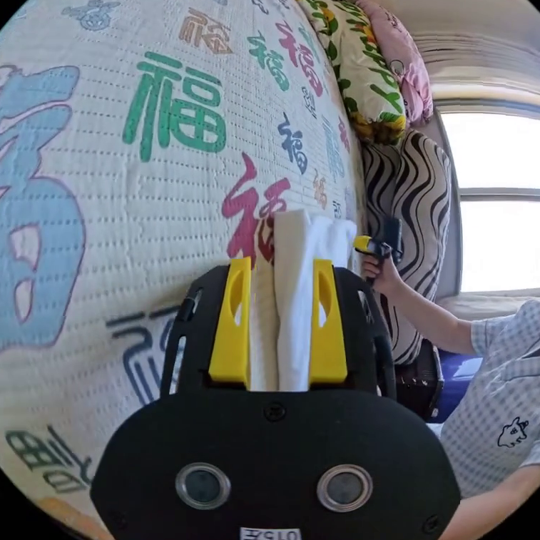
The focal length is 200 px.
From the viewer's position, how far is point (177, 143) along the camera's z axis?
0.491ft

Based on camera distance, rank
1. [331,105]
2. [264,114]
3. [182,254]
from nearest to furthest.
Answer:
[182,254]
[264,114]
[331,105]

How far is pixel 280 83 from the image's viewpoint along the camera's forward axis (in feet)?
0.873

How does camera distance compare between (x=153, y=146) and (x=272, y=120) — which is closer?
(x=153, y=146)

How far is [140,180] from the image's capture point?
13.0 cm

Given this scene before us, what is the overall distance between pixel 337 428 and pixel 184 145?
0.218 metres

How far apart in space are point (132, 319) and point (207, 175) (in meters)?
0.148

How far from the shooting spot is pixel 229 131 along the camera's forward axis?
19.4 centimetres

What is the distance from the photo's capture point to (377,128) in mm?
951

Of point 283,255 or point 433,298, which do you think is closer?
point 283,255

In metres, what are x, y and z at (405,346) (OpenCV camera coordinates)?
(0.656, 0.388, 0.806)

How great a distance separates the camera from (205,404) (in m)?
0.051

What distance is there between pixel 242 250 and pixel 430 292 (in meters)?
1.031

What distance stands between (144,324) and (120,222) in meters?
0.080

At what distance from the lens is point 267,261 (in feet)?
0.852

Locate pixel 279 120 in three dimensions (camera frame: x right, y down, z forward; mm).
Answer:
(13, -239, 266)

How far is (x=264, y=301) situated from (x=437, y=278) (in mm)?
1054

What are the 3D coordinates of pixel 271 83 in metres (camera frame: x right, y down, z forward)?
(-0.002, -0.310, 0.244)

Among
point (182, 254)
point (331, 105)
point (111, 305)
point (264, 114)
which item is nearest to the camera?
point (111, 305)

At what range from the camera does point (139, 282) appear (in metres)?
0.135

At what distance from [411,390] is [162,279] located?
3.650 feet

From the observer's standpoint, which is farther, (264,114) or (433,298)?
(433,298)

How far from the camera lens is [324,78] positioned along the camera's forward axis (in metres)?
0.531
